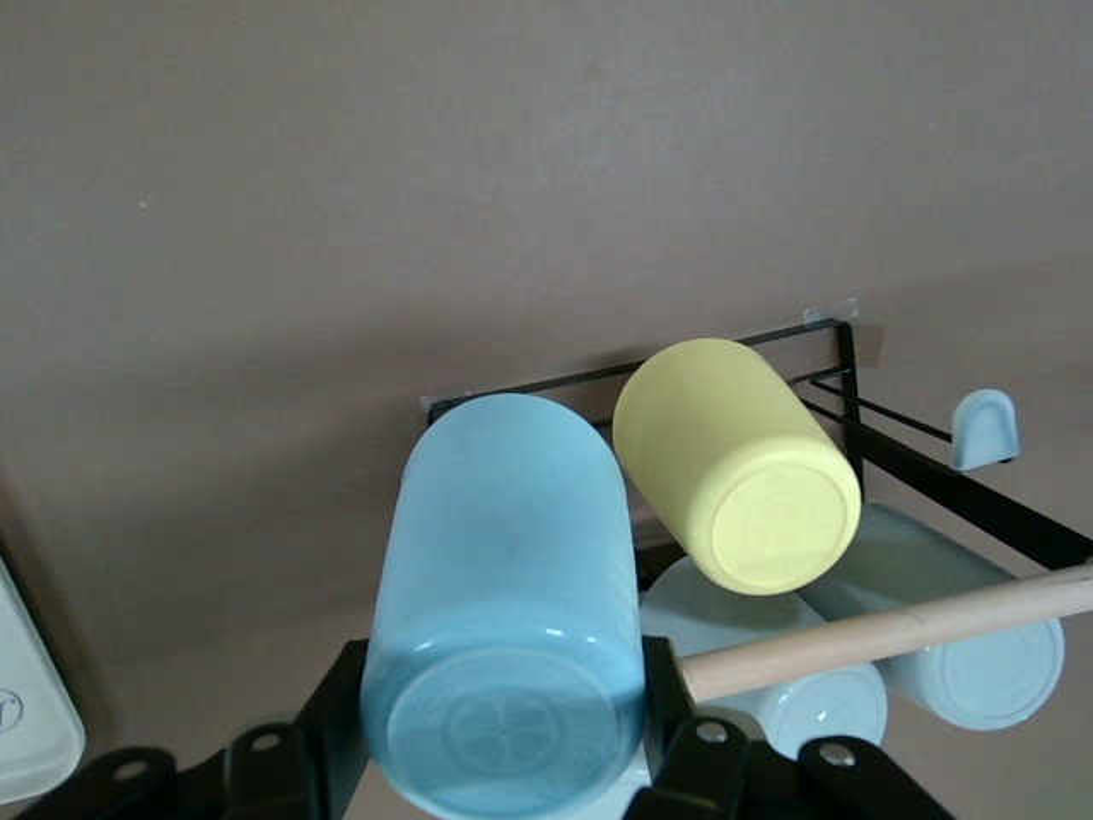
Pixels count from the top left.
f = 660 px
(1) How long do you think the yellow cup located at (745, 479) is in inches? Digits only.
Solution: 4.0
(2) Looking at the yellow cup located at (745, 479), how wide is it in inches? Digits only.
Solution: 2.4
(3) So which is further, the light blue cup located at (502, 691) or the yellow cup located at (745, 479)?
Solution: yellow cup
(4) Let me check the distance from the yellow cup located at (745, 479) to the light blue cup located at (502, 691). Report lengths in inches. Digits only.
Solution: 4.3
